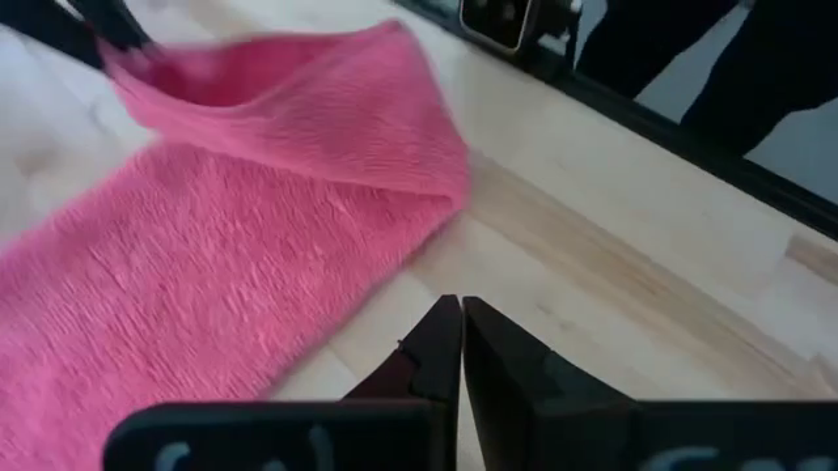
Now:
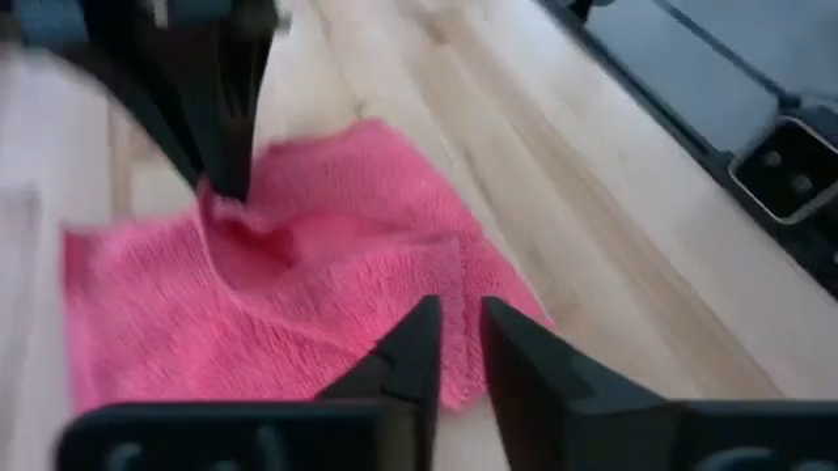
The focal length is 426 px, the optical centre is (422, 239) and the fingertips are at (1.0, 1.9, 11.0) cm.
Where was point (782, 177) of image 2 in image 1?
[497, 11]
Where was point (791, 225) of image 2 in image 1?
[517, 51]
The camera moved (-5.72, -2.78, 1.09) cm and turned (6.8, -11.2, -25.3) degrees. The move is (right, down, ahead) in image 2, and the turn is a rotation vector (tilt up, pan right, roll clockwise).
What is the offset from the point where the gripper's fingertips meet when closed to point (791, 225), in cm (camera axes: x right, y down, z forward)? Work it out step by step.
Match in image 1: (517, 51)
Lens distortion: small
With the camera's turn undone = (517, 51) rotated by (-6.8, 11.2, 25.3) degrees = (667, 173)
Parallax in x = 667 - 791 = -124 px
Pixels from centre = 667 - 422 = 245 px
Depth = (focal length * move right - pixels from centre * move ahead) / parallax = (426 * (-5.72) - 245 * 1.09) / (-124) = (-2436.72 - 267.05) / (-124) = -2703.77 / (-124) = 21.8 cm
Right of the camera ≈ 19.2 cm
Down from the camera ≈ -0.7 cm
From the fingertips = (right, down, depth) - fingertips = (19.2, -0.7, 21.8) - (1.0, 1.9, 11.0) = (18.2, -2.6, 10.8) cm
Is that point where the fingertips would close? no
